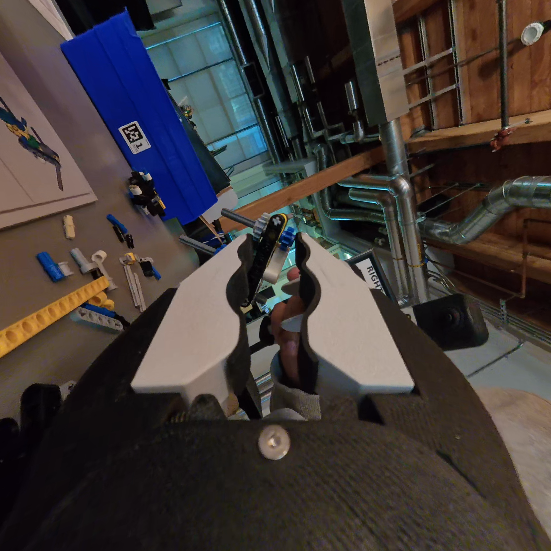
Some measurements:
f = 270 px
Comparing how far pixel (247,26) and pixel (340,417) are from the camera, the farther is pixel (247,26).
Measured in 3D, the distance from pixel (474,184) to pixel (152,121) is 11.3 feet.
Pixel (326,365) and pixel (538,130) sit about 9.0 feet from each other.
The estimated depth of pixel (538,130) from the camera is 5.9 feet.
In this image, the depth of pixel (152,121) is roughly 1.3 feet.
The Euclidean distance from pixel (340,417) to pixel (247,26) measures 20.2 feet.
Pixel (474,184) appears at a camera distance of 9.2 feet.
